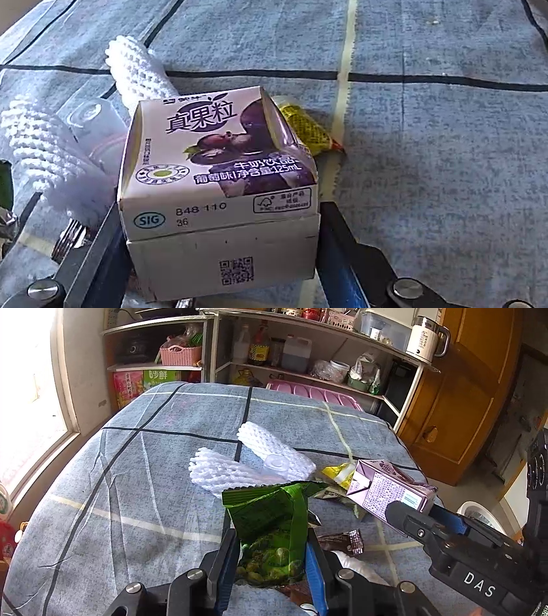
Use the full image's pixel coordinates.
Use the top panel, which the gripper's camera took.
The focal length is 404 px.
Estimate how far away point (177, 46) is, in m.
0.326
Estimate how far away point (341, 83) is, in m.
0.247
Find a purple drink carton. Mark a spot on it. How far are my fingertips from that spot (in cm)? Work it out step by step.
Where the fingertips would meet: pixel (224, 223), depth ≈ 12.9 cm
Purple drink carton: pixel (218, 190), depth ≈ 9.5 cm
Forward = object depth - fingertip depth = 9.5 - 12.9 = -3.4 cm
Right of the fingertips ≈ -0.2 cm
Down from the fingertips ≈ -1.8 cm
Straight-line distance = √(forward² + right² + down²) = √((-3.4)² + (-0.2)² + (-1.8)²) = 3.9 cm
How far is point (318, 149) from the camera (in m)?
0.198
